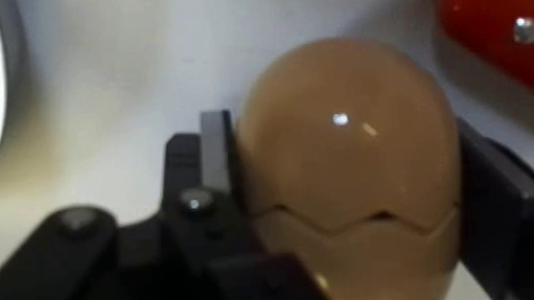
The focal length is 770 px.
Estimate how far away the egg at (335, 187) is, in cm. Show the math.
True size ≈ 4.1 cm
Edges: (246, 187), (460, 187)
Size in the image = 460 - 246 = 214 px
Depth = focal length * true size / size in the image = 770 * 4.1 / 214 = 14.8 cm
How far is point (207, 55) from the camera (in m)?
0.180
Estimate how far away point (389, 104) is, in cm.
14.6
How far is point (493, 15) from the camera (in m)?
0.150
